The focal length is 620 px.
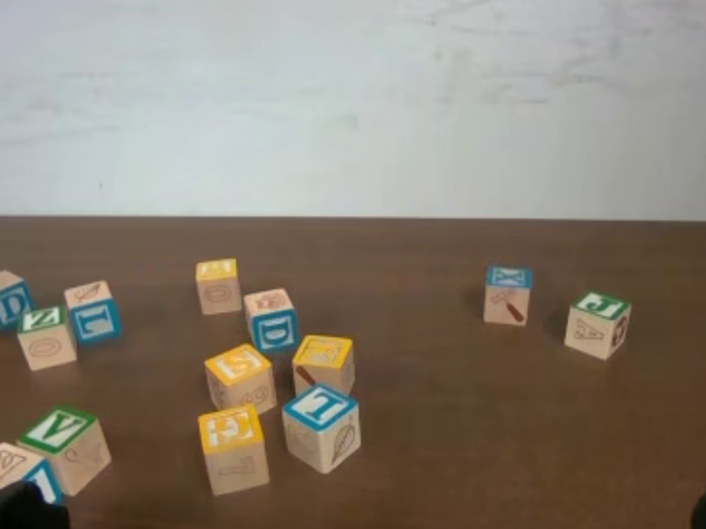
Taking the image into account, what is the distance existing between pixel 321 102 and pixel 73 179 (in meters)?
0.277

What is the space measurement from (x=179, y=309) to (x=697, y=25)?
485mm

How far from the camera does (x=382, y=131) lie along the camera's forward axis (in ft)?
1.951

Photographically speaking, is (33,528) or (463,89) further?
(463,89)

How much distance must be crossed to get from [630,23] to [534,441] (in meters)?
0.379

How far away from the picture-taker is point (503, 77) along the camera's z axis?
56.1cm

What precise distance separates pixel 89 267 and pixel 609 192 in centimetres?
48.9

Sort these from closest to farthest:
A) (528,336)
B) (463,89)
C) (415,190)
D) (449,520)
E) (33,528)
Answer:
(33,528) < (449,520) < (528,336) < (463,89) < (415,190)

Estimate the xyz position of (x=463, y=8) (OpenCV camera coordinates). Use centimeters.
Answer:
(9.4, -21.8, 53.9)

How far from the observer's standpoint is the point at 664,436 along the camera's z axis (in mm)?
342

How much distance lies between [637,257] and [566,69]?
0.575ft

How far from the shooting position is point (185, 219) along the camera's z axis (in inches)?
25.52

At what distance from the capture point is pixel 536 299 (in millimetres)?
478

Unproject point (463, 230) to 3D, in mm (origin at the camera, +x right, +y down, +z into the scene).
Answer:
(105, -31, 596)

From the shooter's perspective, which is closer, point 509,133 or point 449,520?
point 449,520

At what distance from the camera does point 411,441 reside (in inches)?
13.66

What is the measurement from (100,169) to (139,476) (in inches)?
15.97

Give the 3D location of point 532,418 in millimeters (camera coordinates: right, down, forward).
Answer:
(105, 90, 360)

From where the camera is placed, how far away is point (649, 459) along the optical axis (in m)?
0.326

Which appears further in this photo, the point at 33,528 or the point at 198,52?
the point at 198,52

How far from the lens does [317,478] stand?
32.5 centimetres

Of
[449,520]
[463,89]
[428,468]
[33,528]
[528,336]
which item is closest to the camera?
[33,528]

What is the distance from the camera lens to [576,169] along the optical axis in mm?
590
